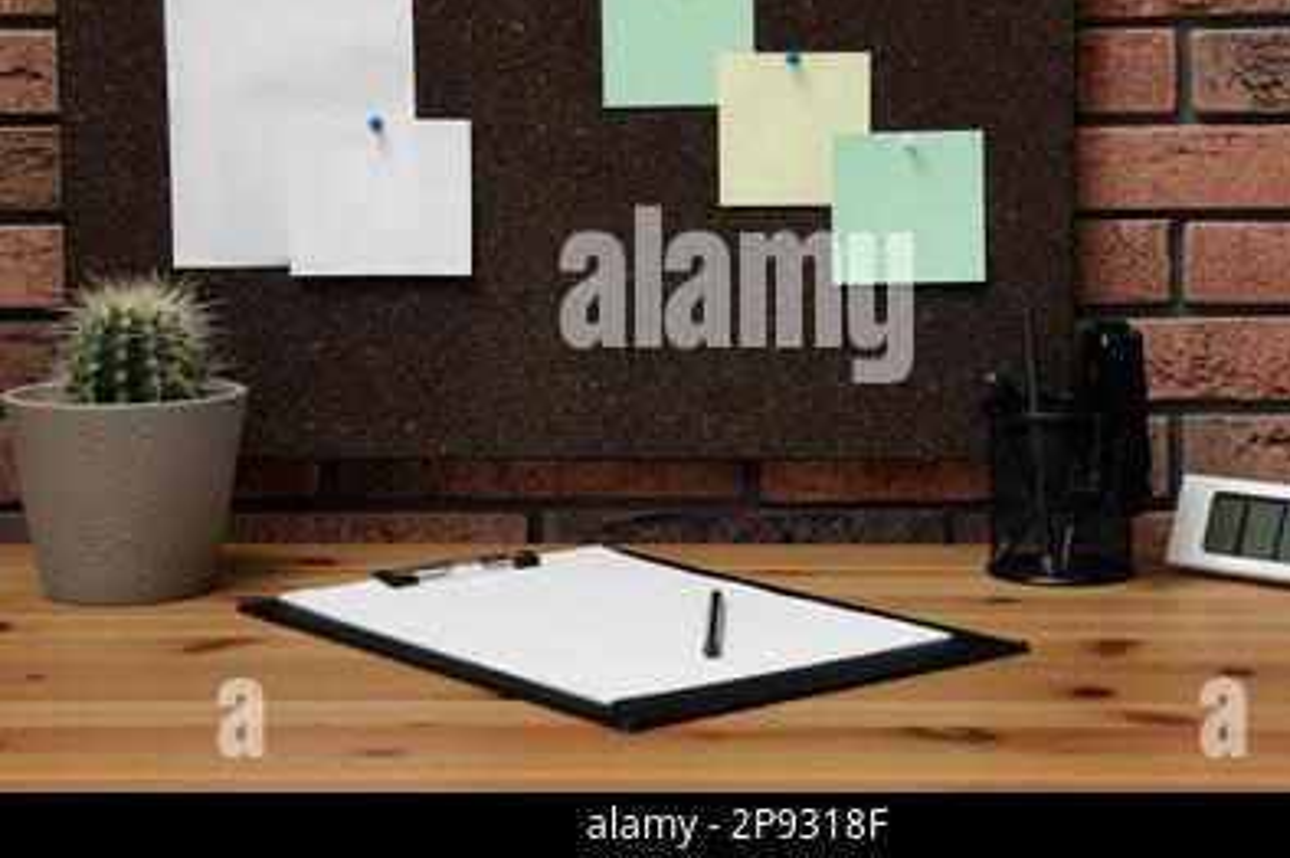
### Need depth of the green sticky note located at (672, 24) from the camera. In meters, please. Leave out the unit.
1.5

### Compute the depth of the black clipboard clip located at (453, 568) in camera coordinates. In meters, please. Leave out the unit.
1.4

### What depth would a depth sensor at the camera report for the clipboard located at (666, 699)? In meters, please. Leave out the unit.
1.2

### how far the black clipboard clip located at (453, 568) from the green sticky note located at (672, 24)
In meters, please. Leave out the unit.
0.3

### Let me know the depth of the spot at (1278, 335). In meters, please. Leave out the unit.
1.5

### Estimate how far from the lens the spot at (702, 93) is. In meters, please. Leave out the unit.
1.5

### Please tell me the depth of the spot at (106, 119) as seen from the camera. In meters, please. Leave out the unit.
1.5

### How far apart are the clipboard located at (666, 699) and the spot at (1278, 335) in real space, point to point? In meters, please. Leave out the unit.
0.5

